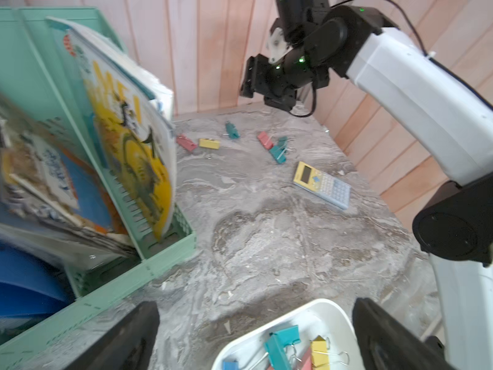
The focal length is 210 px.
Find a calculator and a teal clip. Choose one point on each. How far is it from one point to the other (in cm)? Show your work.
Calculator: pixel (317, 181), depth ~ 56.8 cm
Teal clip: pixel (233, 133), depth ~ 58.8 cm
Offset in the image plane ~ 26.6 cm
Depth offset = 58.8 - 56.8 = 2.0 cm
Total distance = sqrt(offset in the image plane**2 + depth offset**2) = sqrt(26.6**2 + 2.0**2) = 26.7 cm
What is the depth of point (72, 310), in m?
0.262
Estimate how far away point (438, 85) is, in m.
0.211
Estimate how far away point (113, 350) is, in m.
0.064
